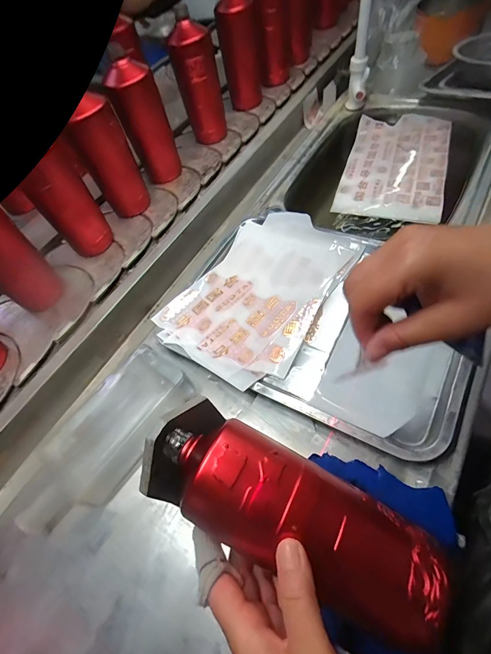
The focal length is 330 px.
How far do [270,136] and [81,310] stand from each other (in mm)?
555

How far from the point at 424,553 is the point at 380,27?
40.61 inches

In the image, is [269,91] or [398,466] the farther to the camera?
[269,91]

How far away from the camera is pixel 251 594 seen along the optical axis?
0.768 ft

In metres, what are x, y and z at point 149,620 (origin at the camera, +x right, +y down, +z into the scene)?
(-0.090, 0.276, 0.307)

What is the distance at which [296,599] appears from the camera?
189 mm

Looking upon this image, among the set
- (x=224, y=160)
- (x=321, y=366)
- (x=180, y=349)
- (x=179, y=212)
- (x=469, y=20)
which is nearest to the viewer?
(x=321, y=366)

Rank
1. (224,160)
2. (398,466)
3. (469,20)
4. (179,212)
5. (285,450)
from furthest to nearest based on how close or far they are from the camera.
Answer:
1. (469,20)
2. (224,160)
3. (179,212)
4. (398,466)
5. (285,450)

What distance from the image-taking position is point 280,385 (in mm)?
403

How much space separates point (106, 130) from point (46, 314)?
30.5 cm

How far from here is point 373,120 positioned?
2.392 ft

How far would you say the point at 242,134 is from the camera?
709 millimetres

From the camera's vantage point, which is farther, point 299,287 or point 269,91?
point 269,91

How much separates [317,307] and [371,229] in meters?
0.215

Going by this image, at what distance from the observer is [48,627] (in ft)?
1.072

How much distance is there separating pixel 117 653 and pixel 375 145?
34.84 inches

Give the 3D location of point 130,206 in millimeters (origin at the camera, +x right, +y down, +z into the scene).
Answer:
(-218, -228, 618)

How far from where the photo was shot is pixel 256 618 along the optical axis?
0.206 m

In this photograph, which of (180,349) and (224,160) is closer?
(180,349)

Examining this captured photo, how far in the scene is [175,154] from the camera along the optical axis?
0.663m

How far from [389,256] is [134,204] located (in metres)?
0.545

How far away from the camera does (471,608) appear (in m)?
0.279

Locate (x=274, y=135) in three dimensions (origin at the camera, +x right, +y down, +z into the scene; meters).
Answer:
(0.066, -0.433, 0.737)
